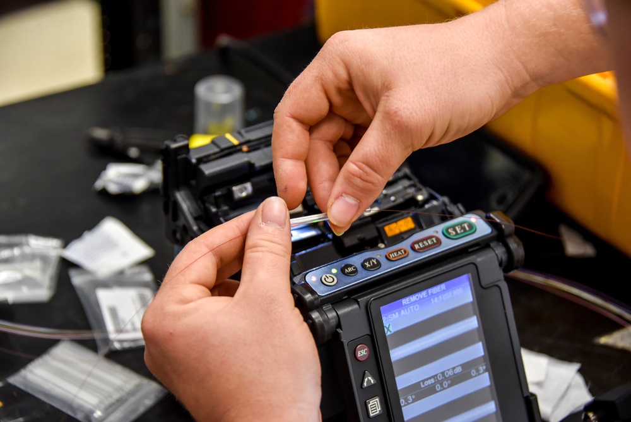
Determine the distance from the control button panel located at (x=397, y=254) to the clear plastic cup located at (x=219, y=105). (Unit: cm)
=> 33.1 centimeters
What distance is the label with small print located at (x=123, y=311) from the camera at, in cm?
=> 74.9 centimeters
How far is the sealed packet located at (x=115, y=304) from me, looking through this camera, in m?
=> 0.753 meters
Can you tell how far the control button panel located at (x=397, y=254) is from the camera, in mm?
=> 621 millimeters
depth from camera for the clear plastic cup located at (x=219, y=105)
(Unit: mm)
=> 898 millimeters
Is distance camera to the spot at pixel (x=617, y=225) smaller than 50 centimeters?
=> No
